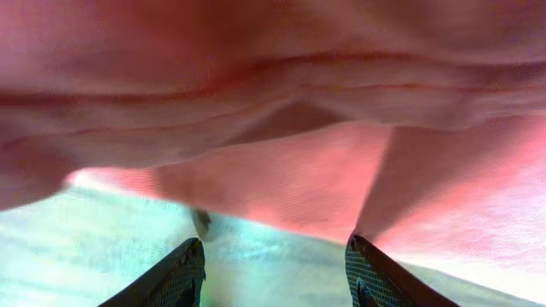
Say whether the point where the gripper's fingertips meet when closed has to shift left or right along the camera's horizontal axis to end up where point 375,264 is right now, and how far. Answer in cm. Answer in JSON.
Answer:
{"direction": "right", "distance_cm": 2.7}

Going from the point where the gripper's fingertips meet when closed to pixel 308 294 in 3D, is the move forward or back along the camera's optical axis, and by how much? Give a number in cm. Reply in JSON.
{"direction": "forward", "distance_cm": 3.3}

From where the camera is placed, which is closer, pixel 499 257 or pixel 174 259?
pixel 174 259

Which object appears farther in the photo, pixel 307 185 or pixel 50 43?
pixel 307 185

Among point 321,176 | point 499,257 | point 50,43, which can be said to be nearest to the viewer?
point 50,43

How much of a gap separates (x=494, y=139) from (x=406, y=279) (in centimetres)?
4.7

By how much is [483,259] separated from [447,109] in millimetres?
80

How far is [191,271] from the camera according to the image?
0.08 metres

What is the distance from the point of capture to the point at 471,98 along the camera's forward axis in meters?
0.07

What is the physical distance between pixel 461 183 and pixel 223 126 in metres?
0.07

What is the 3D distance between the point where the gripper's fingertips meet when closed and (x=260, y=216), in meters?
0.01

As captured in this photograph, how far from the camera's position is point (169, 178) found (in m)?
0.08

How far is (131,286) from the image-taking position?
6.2cm

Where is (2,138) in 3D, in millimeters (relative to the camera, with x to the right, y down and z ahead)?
(-73, -4, 73)

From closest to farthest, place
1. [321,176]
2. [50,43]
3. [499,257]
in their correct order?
[50,43], [321,176], [499,257]

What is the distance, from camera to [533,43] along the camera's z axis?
0.06 meters

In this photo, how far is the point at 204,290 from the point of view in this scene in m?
0.12

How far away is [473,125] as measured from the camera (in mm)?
73

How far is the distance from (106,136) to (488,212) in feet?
0.41

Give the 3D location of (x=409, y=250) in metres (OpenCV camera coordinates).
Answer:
(0.053, 0.038, 0.108)

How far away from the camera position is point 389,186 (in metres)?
0.09

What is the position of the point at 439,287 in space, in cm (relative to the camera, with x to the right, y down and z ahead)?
(7.5, 6.2, 12.6)

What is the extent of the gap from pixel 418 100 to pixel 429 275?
8.8 centimetres

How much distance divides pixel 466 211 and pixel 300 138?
66 mm

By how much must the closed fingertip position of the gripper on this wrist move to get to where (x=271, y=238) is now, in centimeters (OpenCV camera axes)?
(-0.1, -0.3, 0.7)

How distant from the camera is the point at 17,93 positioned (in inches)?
2.60

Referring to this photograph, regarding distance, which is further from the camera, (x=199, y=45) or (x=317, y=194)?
(x=317, y=194)
